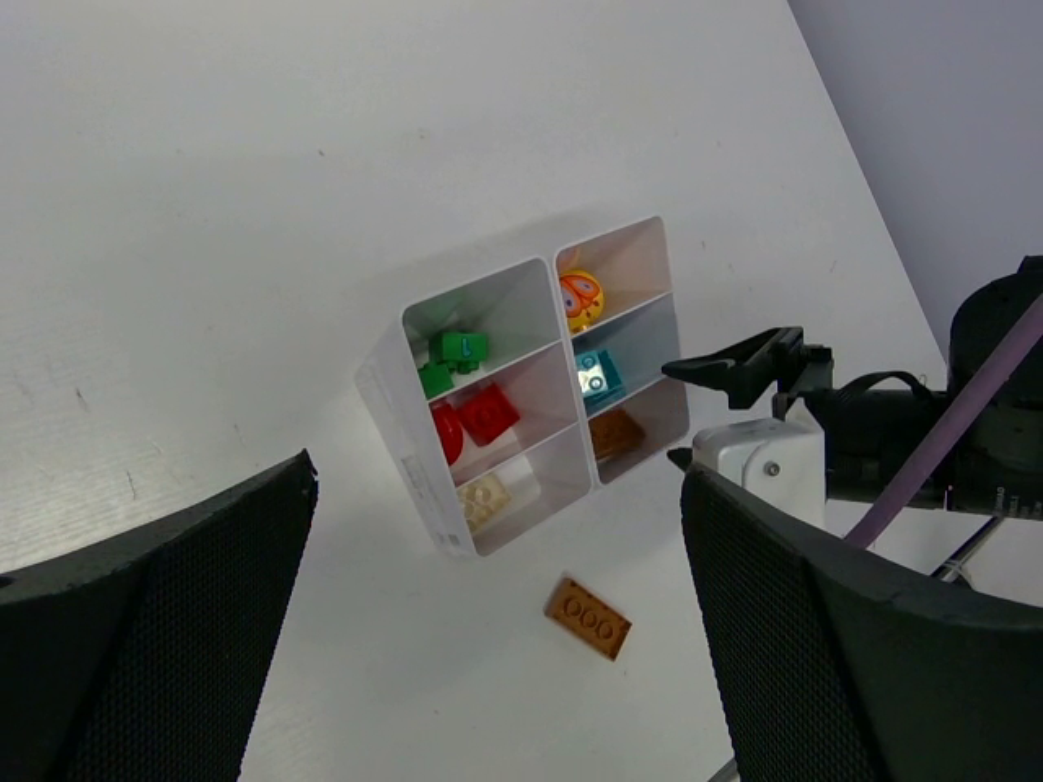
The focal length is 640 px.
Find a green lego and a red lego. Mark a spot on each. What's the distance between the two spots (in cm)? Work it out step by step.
Green lego: at (462, 351), depth ≈ 43.4 cm
Red lego: at (486, 416), depth ≈ 45.0 cm
Difference across the image ≈ 4.7 cm
Depth difference = 45.0 - 43.4 = 1.6 cm
Distance = √(difference across the image² + depth difference²) = √(4.7² + 1.6²) = 5.0 cm
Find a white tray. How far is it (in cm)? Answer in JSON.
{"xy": [545, 463], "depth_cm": 45.7}
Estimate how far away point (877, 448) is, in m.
0.290
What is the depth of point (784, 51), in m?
0.714
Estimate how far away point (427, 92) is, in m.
0.502
